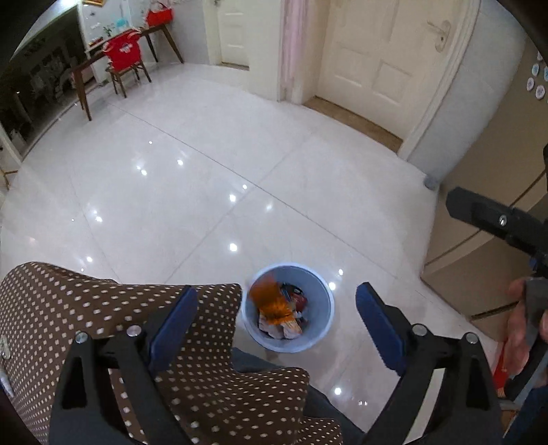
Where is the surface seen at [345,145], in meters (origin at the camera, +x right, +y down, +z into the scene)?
(0.440, -0.528, 1.224)

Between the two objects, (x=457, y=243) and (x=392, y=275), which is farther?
(x=392, y=275)

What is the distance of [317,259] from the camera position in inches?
34.06

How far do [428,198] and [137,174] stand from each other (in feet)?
5.97

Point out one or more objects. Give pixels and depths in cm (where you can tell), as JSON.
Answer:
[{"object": "brown polka-dot cushion", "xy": [103, 308]}, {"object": "packets", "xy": [295, 327]}, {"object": "pale blue bin", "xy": [320, 334]}, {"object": "wrapper", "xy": [274, 303], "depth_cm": 67.0}]

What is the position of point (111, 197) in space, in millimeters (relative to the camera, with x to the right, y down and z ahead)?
(-974, -186, 961)

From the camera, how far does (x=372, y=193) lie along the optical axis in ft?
3.46

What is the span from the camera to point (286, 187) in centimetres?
103.1

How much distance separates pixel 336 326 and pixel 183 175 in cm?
104.2

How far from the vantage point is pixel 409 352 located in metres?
0.06

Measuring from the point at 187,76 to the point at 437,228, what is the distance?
2.62 m

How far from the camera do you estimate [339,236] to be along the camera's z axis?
0.92m

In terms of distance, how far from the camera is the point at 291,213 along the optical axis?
96.2 cm

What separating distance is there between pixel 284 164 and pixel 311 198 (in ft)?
0.85

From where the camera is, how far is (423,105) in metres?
0.99

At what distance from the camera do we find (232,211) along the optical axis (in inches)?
37.45

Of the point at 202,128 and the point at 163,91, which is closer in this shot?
the point at 202,128

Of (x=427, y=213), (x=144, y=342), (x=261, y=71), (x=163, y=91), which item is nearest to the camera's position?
(x=144, y=342)
